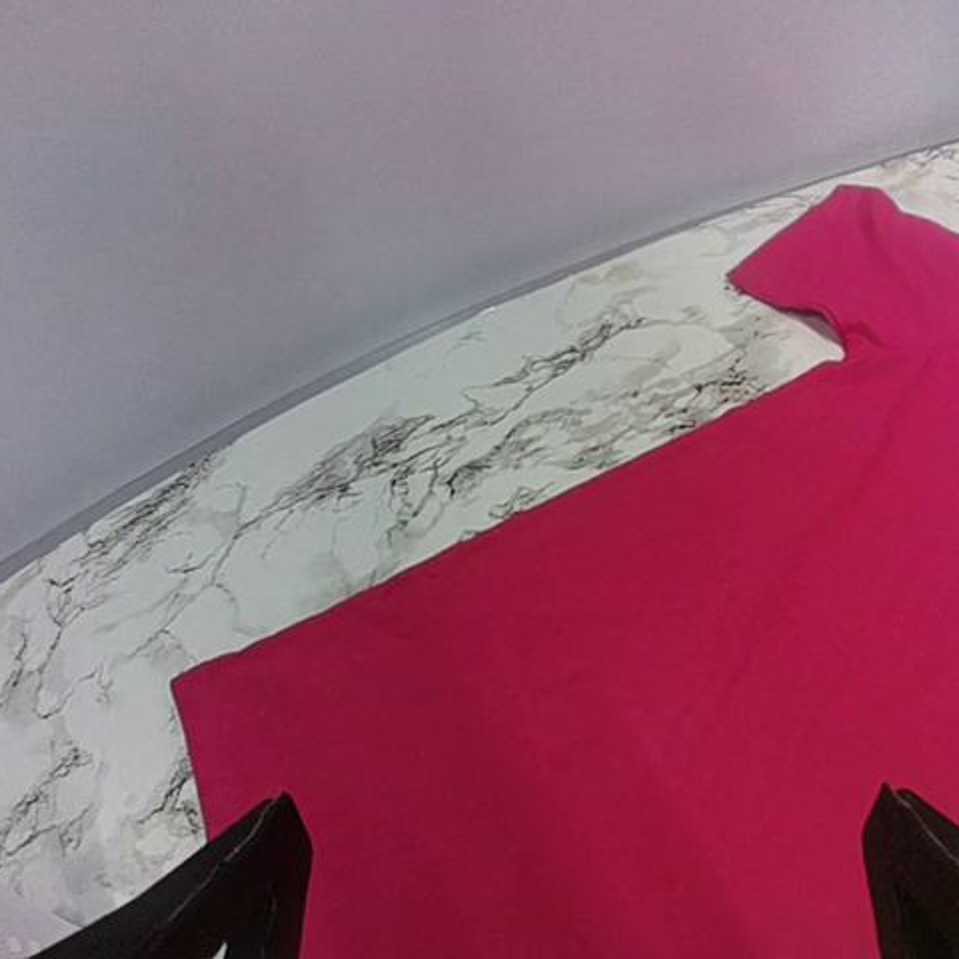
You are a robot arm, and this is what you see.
lateral correction for the T-shirt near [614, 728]: right
fingertip approach offset of the T-shirt (meters): 0.142
